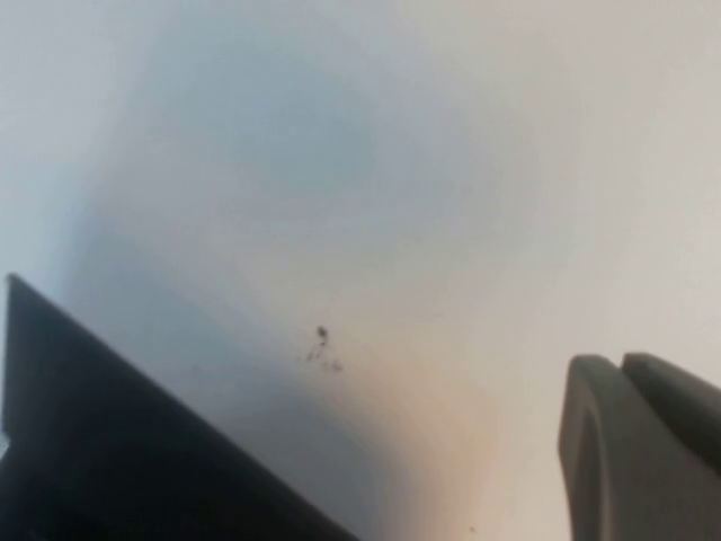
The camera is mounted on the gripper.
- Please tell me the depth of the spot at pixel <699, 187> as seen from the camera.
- 21.5 centimetres.
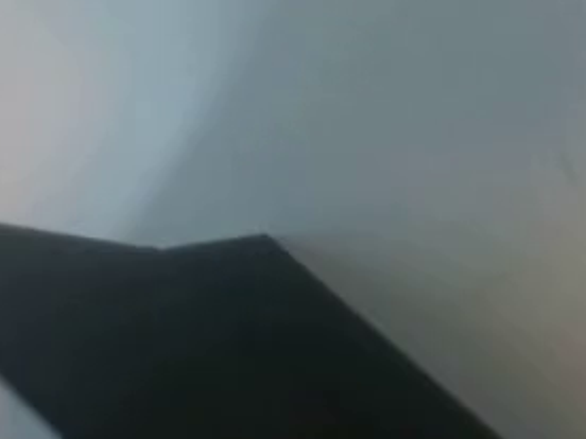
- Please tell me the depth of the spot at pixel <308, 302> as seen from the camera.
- 20.0 centimetres.
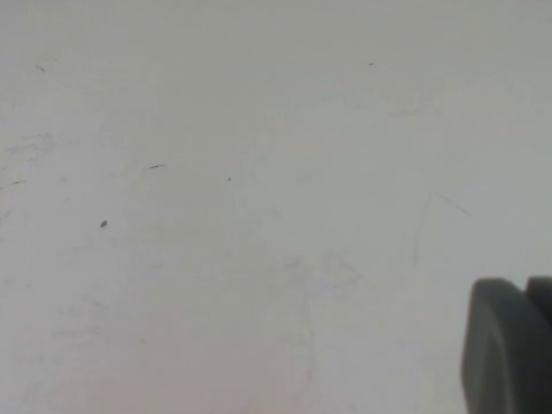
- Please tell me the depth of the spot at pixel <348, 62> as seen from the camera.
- 42.4 centimetres.
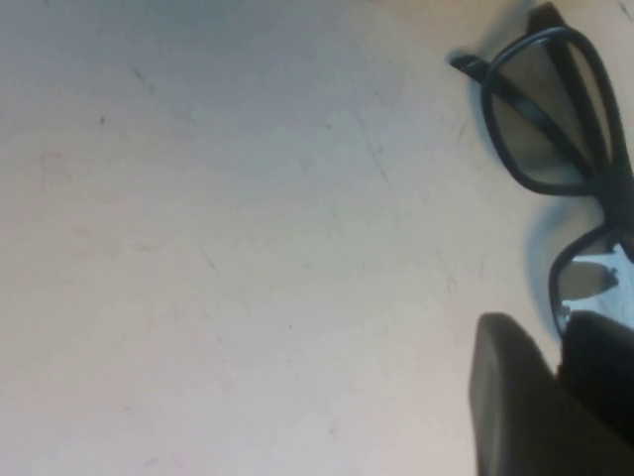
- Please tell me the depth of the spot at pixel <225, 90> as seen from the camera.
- 25.1 centimetres.
